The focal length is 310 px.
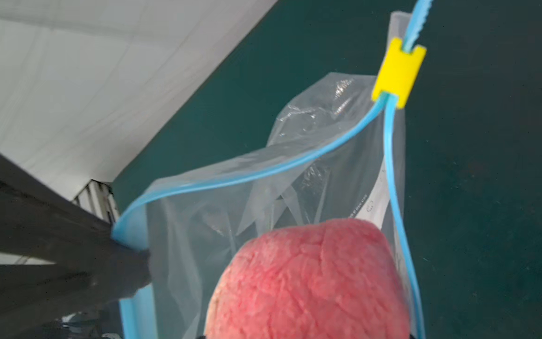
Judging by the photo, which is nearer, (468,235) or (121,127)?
(468,235)

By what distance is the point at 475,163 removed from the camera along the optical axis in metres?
0.306

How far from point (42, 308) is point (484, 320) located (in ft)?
1.031

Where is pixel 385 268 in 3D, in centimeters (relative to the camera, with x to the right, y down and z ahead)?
(3.3, 2.6, 8.6)

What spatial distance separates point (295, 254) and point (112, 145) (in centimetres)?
60.8

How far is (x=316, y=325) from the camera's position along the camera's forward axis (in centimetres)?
7.8

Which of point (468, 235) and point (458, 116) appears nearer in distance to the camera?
point (468, 235)

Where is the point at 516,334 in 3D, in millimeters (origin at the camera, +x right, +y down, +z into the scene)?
(206, 129, 245)

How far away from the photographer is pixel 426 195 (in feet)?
1.048

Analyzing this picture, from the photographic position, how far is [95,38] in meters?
0.481

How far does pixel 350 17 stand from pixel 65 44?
0.408 metres

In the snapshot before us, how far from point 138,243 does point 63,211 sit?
2.8 cm

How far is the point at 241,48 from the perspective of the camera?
1.830ft

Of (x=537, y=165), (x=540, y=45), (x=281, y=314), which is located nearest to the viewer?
(x=281, y=314)

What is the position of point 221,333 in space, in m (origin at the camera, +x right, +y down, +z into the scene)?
(-0.013, 0.041, 0.084)

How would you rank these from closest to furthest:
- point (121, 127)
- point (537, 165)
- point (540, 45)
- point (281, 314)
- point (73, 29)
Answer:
1. point (281, 314)
2. point (537, 165)
3. point (540, 45)
4. point (73, 29)
5. point (121, 127)

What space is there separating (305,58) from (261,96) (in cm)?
8.6

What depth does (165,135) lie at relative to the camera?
0.579 meters

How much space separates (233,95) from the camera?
52.5 cm

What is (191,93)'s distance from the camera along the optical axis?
0.607m

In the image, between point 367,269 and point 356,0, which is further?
point 356,0

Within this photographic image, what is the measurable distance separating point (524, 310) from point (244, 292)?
0.938ft

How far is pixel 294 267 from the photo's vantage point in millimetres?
86
